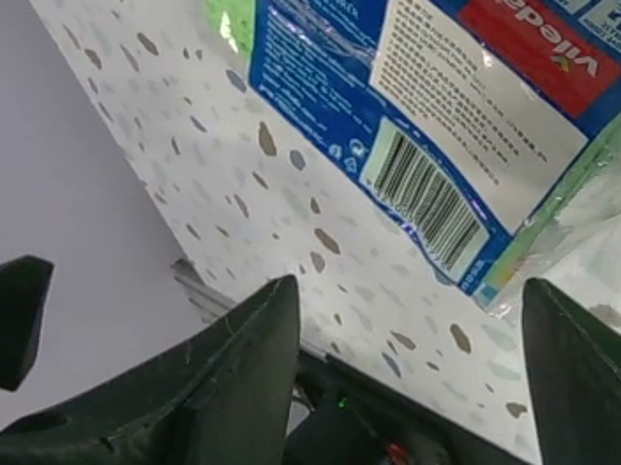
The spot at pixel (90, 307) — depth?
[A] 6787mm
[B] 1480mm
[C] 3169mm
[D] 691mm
[D] 691mm
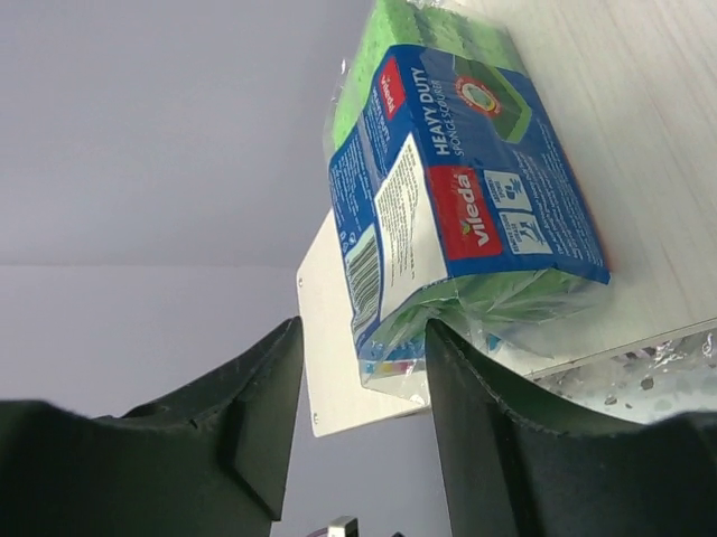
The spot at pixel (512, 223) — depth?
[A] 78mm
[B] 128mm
[B] 128mm
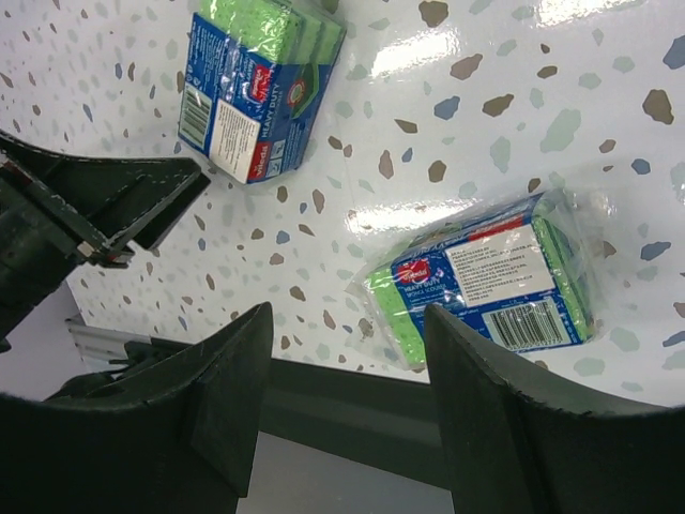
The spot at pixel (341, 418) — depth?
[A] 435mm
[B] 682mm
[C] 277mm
[A] 435mm
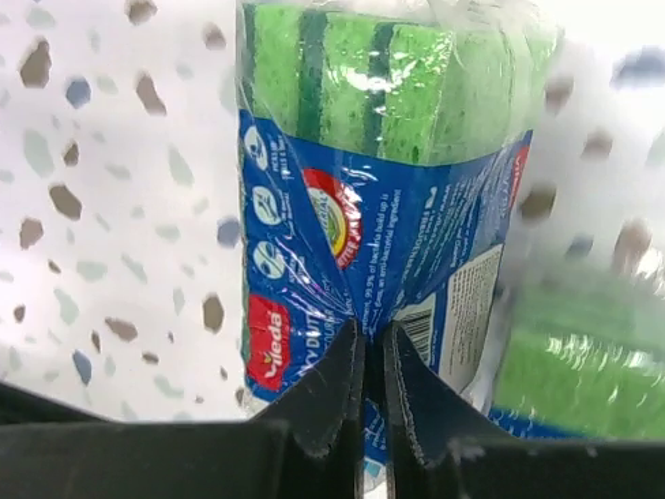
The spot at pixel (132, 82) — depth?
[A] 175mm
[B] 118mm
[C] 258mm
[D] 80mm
[C] 258mm
